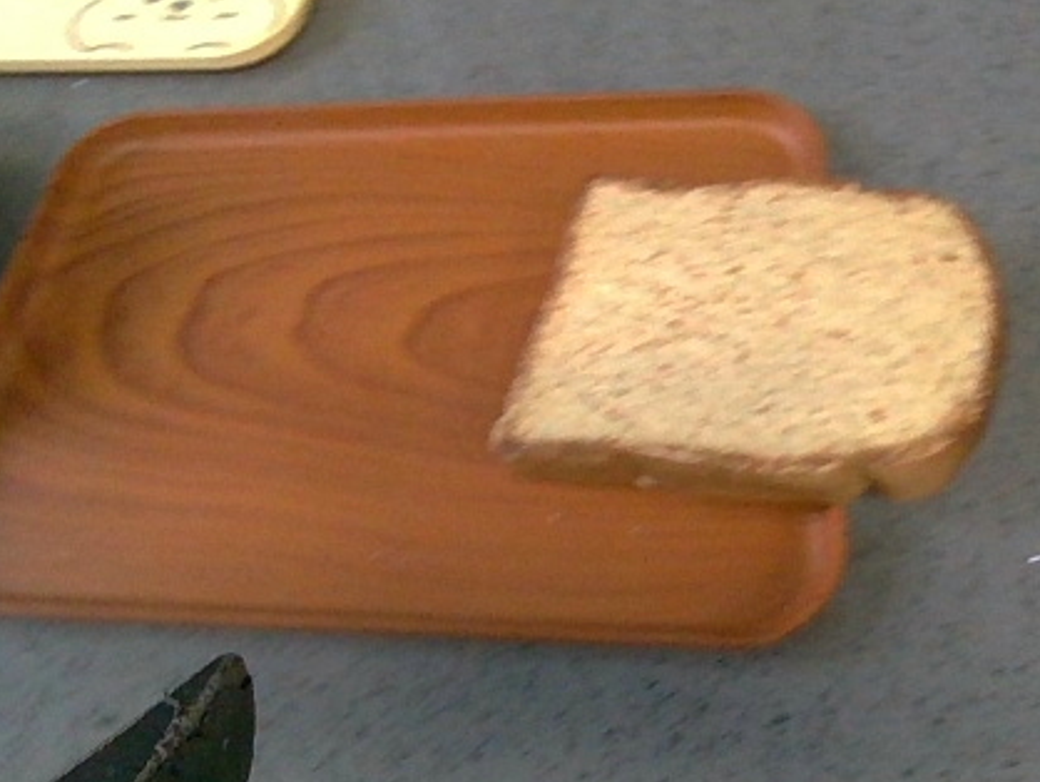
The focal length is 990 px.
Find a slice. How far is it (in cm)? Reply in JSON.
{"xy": [767, 339], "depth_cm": 30.6}
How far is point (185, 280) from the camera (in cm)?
37.6
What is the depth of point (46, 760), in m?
0.290
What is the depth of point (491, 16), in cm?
43.9
